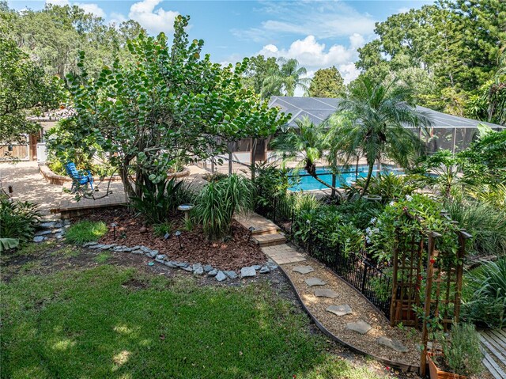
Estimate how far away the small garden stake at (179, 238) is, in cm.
662.9
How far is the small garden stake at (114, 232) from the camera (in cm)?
719.1
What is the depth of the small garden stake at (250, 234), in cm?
719.1
